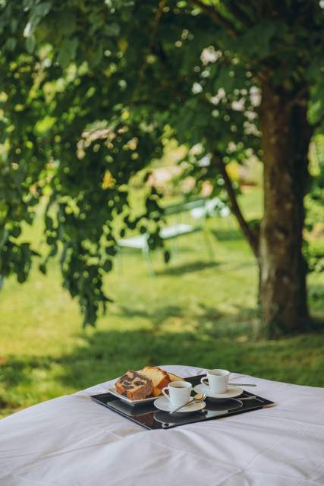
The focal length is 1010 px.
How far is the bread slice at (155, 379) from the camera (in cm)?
263.3
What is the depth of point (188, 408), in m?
2.514
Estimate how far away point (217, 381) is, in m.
2.584
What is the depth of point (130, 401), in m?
2.571
